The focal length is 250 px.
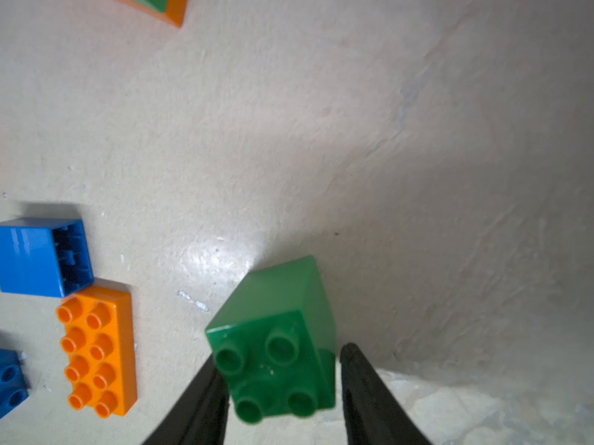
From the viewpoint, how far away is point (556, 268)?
0.313ft

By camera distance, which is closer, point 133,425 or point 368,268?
point 368,268

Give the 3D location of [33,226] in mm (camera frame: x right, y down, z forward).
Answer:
(-120, 2, 108)

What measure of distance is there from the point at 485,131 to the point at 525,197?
0.026 meters

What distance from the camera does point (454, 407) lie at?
0.113 m

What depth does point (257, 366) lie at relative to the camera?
74mm

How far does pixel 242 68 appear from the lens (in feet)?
0.308

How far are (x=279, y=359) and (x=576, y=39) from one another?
0.416 feet

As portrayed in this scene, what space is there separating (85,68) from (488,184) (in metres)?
0.166

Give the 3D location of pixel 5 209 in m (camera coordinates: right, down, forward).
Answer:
(-0.154, -0.006, 0.125)

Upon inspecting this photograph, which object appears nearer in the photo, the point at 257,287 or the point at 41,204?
the point at 257,287

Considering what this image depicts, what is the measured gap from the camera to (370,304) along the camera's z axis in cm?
10.8

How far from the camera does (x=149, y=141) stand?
0.105 m

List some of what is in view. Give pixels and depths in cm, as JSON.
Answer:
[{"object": "green brick", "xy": [273, 339], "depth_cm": 7.2}]

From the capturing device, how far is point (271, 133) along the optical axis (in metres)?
0.098

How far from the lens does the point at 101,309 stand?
0.116 meters

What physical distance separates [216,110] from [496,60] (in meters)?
0.098

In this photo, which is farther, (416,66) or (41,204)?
(41,204)
